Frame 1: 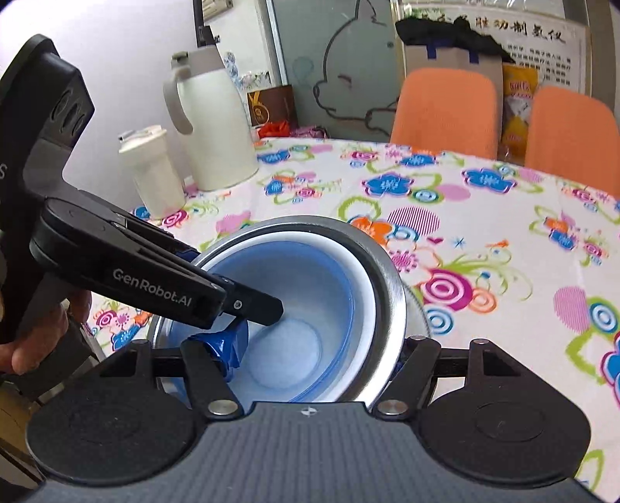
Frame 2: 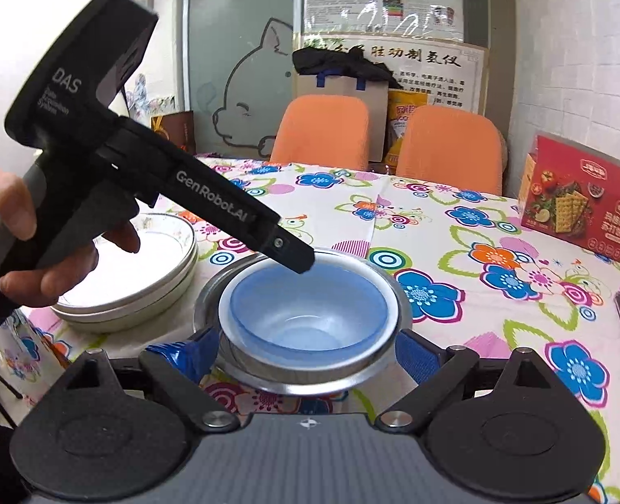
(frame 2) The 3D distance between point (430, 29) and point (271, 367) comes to 153.7 centimeters.
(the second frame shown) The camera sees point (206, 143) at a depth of 183.3 centimeters.
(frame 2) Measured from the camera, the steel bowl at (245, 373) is 13.3 centimeters away.
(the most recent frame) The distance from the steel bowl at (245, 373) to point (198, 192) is 8.4 centimeters.
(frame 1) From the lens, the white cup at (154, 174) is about 39.3 centimeters away.
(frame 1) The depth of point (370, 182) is 41.9 centimeters.
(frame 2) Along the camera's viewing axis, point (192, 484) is 3.6 centimeters out.
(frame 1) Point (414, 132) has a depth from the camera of 86.7 centimeters.
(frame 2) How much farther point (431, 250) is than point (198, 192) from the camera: 23.8 centimeters.
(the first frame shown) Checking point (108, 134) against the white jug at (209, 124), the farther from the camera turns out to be point (108, 134).
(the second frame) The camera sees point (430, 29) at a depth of 105.3 centimeters.
